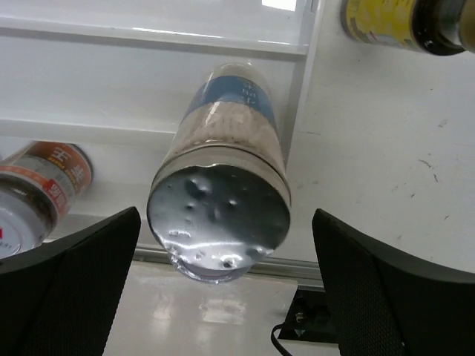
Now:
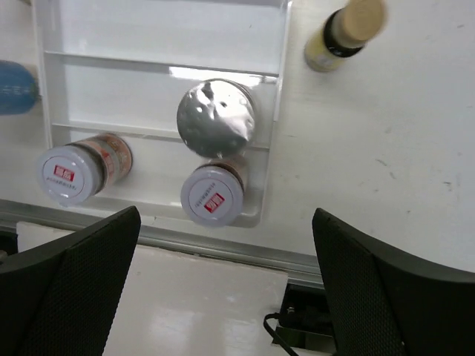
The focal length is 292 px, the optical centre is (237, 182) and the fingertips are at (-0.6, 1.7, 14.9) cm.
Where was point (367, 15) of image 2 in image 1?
out of view
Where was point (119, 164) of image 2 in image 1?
[72, 187]
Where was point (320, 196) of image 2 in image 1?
[341, 204]
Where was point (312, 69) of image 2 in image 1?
[349, 36]
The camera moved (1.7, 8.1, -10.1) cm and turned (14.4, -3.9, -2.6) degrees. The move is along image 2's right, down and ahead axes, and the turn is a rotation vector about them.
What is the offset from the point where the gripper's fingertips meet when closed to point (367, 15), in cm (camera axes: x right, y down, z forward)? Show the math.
Match in image 1: out of view, so can't triangulate
Depth ≈ 18.1 cm
Right of the camera ≈ 8.2 cm
Down from the camera ≈ -10.5 cm
Offset = (right, down, depth) - fingertips = (8.2, -10.5, 18.1) - (-0.6, 1.7, 14.9) = (8.8, -12.2, 3.2) cm
Between the fingers? no
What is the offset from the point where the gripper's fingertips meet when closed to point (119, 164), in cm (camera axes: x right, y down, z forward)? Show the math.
Match in image 1: (72, 187)
Lens distortion: small
With the camera's turn undone = (72, 187) rotated by (-14.4, 3.9, 2.6) degrees = (91, 254)
Parallax in y = 254 - 164 = 90 px
Pixels from centre = 254 - 182 = 72 px
Depth = (focal length * move down - pixels from centre * move ahead) / parallax = (292 * 8.1 - 72 * (-10.1)) / 90 = (2365.2 - (-727.2)) / 90 = 3092.4 / 90 = 34.4 cm
Right of the camera ≈ -14.1 cm
Down from the camera ≈ -2.2 cm
Offset = (right, down, depth) - fingertips = (-14.1, -2.2, 34.4) - (-0.6, 1.7, 14.9) = (-13.5, -3.9, 19.5) cm
Between the fingers? no
